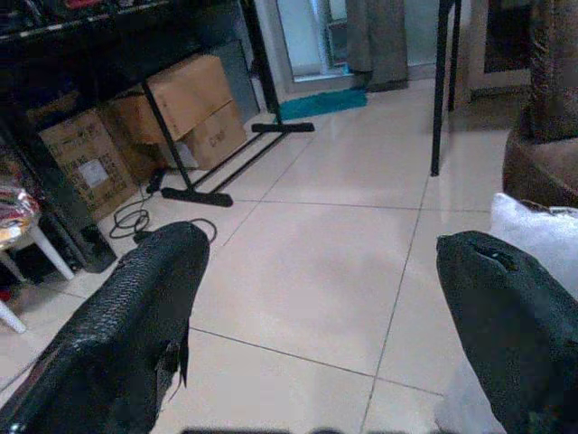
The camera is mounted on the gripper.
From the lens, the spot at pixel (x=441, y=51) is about 990 mm away.
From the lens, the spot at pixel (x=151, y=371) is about 67 mm away.
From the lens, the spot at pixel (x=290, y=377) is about 759 mm away.
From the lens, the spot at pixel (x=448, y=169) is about 1222 mm away.
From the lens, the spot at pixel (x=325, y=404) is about 699 mm away.
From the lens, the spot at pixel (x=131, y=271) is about 69 mm away.
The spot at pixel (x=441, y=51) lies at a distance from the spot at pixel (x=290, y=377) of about 907 mm.
